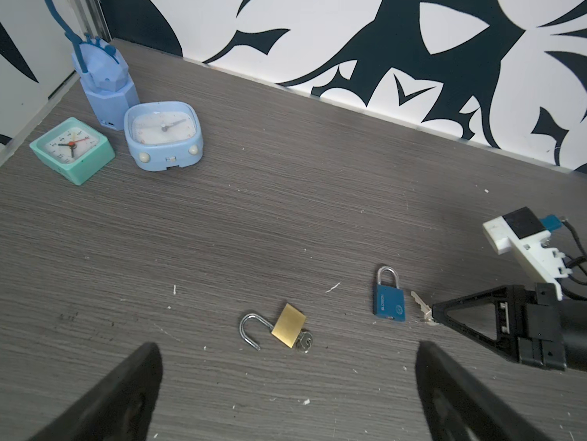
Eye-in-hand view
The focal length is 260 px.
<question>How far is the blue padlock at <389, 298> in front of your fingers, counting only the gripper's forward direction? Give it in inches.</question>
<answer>7.1</answer>
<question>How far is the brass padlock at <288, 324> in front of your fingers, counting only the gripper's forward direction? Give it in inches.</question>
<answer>5.6</answer>
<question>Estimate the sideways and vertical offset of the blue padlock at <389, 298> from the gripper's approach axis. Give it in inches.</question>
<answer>right by 5.1, then down by 5.8</answer>
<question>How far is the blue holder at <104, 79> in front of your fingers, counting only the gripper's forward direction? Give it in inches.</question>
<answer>11.4</answer>
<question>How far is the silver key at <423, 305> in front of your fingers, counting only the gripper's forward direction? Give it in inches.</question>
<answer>7.4</answer>
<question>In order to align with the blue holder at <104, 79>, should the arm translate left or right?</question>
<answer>left</answer>
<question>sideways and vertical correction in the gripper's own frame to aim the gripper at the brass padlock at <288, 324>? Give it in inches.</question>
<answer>right by 0.2, then down by 5.8</answer>
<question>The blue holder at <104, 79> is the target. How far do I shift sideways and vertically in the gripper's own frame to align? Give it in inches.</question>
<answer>left by 8.5, then up by 3.1</answer>
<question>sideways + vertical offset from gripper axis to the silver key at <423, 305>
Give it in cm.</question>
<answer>right by 18.1, then down by 16.8</answer>
